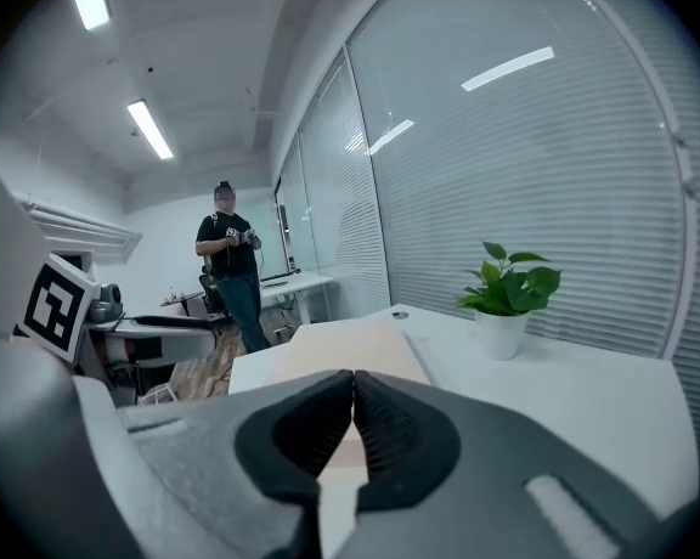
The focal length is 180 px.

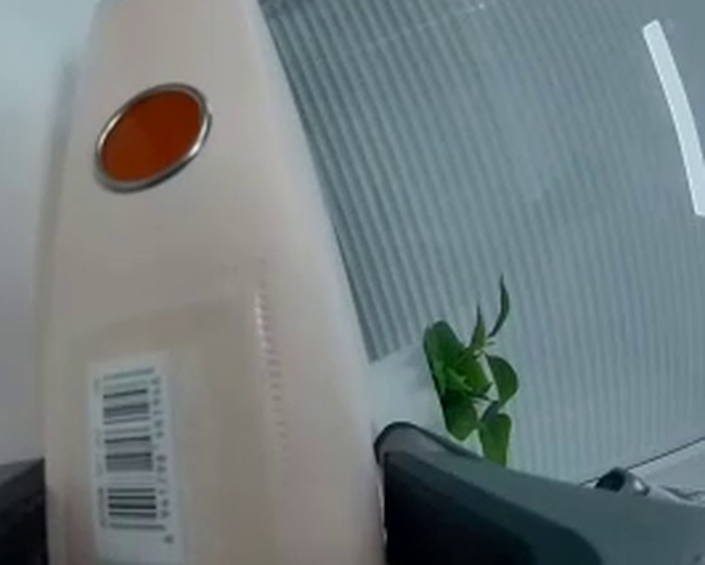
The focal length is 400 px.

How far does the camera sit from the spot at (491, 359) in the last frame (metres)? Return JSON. {"result_m": 0.51}
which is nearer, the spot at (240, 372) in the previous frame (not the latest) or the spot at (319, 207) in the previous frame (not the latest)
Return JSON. {"result": "spot at (240, 372) in the previous frame (not the latest)"}
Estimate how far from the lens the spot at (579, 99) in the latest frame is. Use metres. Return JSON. {"result_m": 0.63}
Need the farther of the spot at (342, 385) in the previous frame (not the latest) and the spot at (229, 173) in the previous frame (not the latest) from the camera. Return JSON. {"result": "spot at (229, 173) in the previous frame (not the latest)"}
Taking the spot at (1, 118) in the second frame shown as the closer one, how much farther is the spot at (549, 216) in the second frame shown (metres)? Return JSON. {"result_m": 0.58}
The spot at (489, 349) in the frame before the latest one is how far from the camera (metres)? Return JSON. {"result_m": 0.28}
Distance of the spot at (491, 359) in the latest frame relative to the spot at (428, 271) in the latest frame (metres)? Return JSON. {"result_m": 0.23}
